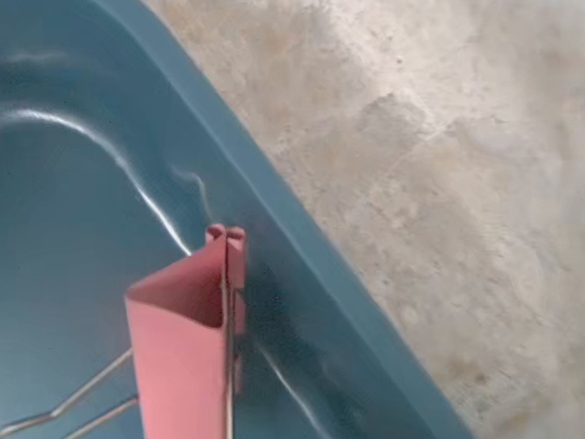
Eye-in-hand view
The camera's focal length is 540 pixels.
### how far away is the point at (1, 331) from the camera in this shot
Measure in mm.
Approximately 137mm

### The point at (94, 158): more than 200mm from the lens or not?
No

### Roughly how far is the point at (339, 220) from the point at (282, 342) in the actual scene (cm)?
Approximately 3.7cm

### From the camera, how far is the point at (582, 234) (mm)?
Approximately 180mm

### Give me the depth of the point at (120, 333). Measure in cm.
Approximately 14.4cm

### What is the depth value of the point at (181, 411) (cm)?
Approximately 12.1cm

